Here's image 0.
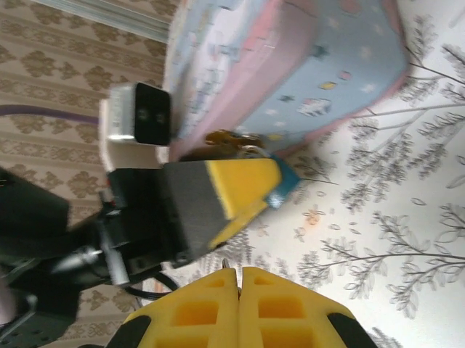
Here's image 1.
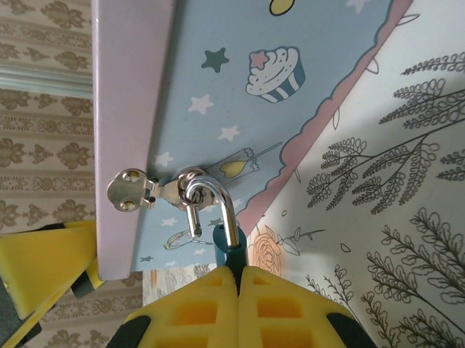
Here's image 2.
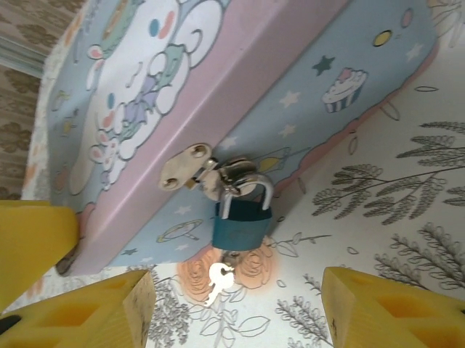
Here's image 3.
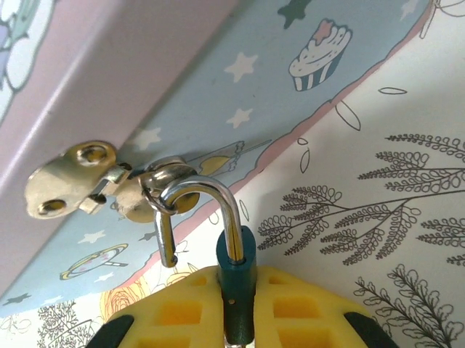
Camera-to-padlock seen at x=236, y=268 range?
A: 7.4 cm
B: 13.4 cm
A
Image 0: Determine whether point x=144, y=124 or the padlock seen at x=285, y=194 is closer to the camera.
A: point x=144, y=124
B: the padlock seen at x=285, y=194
B
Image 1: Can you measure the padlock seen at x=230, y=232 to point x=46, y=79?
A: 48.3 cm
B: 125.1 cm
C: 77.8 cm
C
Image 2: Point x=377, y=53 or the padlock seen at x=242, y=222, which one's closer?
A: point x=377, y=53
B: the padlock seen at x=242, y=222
A
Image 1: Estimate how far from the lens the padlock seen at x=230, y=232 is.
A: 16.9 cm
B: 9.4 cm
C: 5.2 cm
B
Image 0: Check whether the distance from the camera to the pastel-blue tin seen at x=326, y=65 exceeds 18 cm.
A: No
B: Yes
A
